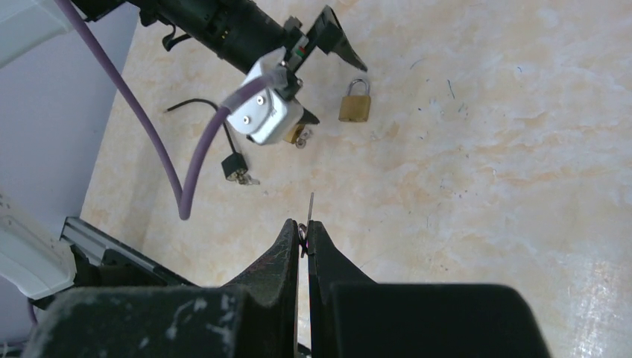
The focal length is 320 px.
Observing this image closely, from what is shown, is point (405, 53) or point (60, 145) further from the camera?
point (60, 145)

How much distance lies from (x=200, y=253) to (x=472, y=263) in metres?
0.388

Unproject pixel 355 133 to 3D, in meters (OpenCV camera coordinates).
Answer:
(0.049, -0.060, 0.406)

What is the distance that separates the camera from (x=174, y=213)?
0.556m

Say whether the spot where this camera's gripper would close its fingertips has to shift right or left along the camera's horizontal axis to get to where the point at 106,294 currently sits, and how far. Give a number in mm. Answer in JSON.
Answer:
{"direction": "left", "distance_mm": 18}

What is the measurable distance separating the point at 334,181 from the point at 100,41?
0.692 metres

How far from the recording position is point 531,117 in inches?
12.28

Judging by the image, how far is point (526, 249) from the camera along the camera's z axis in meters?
0.295

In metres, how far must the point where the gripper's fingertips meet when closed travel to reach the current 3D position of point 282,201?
0.298

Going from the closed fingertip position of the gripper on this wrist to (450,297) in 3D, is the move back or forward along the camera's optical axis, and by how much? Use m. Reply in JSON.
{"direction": "back", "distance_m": 0.116}

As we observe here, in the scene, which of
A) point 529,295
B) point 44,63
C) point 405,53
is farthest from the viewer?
point 44,63

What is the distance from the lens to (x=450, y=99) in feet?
1.161

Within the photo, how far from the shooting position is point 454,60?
36.0 cm

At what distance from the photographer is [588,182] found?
11.07 inches

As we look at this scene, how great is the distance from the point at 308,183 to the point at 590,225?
0.959 ft

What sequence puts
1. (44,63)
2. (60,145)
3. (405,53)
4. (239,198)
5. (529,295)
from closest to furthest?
(529,295), (405,53), (239,198), (44,63), (60,145)

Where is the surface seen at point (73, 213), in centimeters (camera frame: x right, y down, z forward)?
(-57.4, 7.7, 75.3)

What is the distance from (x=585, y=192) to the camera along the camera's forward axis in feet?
0.922

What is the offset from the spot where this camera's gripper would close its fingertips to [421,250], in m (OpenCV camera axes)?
(0.116, 0.053, 0.192)

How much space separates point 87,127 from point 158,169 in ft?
0.971

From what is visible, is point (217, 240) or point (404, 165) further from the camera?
point (217, 240)

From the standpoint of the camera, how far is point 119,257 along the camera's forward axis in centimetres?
60.2

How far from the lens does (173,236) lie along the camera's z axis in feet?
1.794

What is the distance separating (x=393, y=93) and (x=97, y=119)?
28.30 inches

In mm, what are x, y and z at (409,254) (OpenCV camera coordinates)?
(101, 79, 347)

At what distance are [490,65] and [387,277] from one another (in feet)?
0.828

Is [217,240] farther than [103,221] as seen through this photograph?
No
